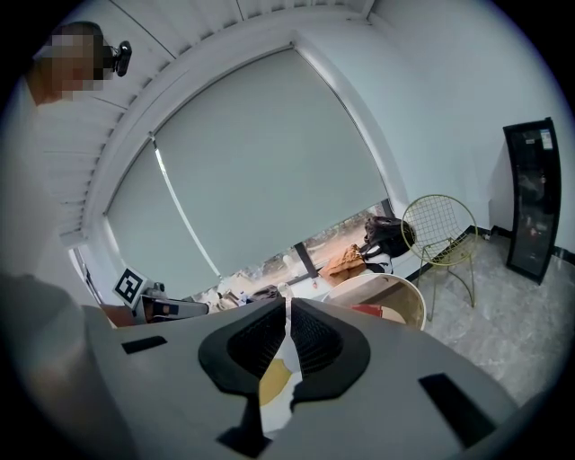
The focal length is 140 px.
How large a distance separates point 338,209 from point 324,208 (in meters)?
0.111

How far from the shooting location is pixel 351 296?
2.882 feet

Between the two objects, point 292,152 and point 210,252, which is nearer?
point 292,152

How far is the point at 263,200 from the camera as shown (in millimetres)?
1044

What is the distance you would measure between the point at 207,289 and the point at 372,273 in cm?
157.1

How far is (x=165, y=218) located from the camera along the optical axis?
110.5 centimetres

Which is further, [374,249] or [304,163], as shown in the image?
[374,249]

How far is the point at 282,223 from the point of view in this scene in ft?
3.546

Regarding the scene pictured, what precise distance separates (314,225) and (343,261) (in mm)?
381

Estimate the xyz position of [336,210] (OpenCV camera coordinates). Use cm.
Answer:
(38.1, -16.6, 104.4)

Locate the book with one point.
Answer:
(368, 311)

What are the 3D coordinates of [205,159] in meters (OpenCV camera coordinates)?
(-0.712, -0.615, 0.973)

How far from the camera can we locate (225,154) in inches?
38.06

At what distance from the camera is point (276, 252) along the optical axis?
114.1 cm

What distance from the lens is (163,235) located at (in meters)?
1.152

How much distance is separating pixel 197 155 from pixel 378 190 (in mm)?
1590

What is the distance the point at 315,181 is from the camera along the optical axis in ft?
3.285
